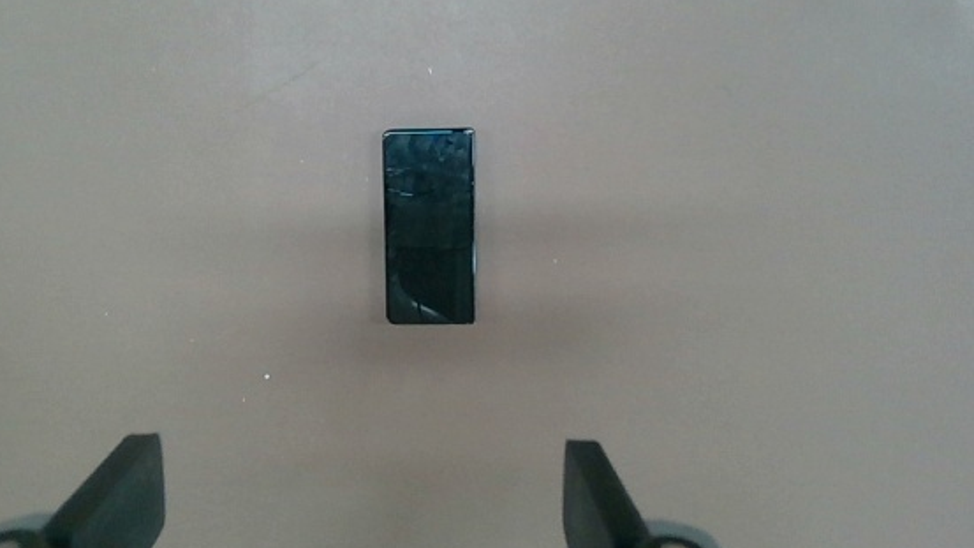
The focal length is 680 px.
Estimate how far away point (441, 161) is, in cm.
53.8
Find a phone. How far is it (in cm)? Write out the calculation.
Location: (430, 226)
Edges: (428, 129), (428, 323)
Size in the image = 323 - 129 = 194 px
Physical size ~ 15.7 cm
Depth = focal length * physical size / size in the image = 680 * 15.7 / 194 = 55.0 cm
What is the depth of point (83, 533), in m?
0.11
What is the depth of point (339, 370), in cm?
56.7
